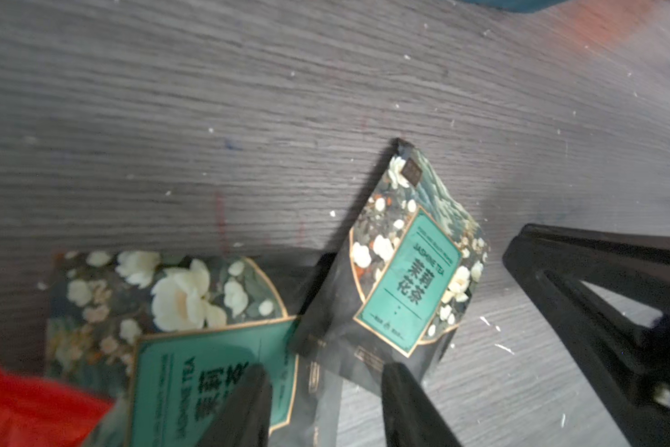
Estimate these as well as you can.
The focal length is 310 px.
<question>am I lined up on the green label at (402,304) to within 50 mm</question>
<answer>Yes</answer>
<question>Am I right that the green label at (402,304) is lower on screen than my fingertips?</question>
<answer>No.</answer>
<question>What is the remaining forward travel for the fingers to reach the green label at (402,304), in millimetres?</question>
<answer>I'd say 32 mm.</answer>
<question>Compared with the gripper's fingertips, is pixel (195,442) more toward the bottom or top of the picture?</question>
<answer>Pixel (195,442) is nearer the bottom of the picture than the gripper's fingertips.</answer>
